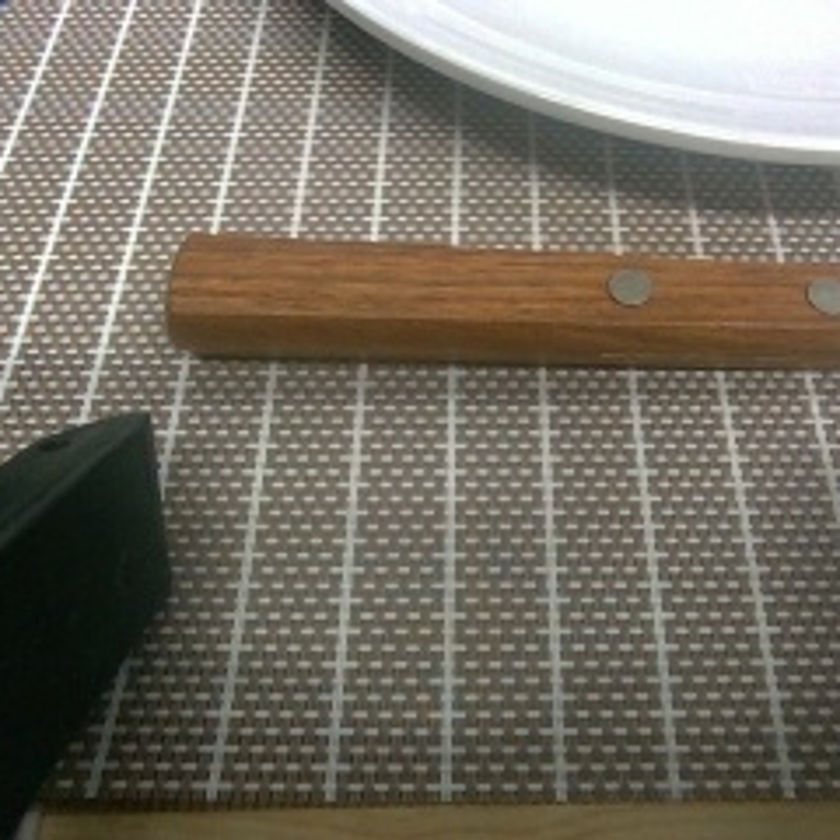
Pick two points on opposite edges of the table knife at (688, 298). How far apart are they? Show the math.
True size ~ 1.4 cm
Endpoints: (685, 364), (690, 259)
Apparent size = sqrt((690 - 685)**2 + (364 - 259)**2) = 105 px
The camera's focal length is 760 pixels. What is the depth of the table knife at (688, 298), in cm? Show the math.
Distance from the camera = focal length * true size / apparent size = 760 * 1.4 / 105 = 10.1 cm
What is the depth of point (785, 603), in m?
0.094
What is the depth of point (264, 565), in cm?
9.5
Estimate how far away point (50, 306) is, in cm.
11.3
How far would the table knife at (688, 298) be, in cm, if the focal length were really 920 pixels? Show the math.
Distance from the camera = focal length * true size / apparent size = 920 * 1.4 / 105 = 12.3 cm
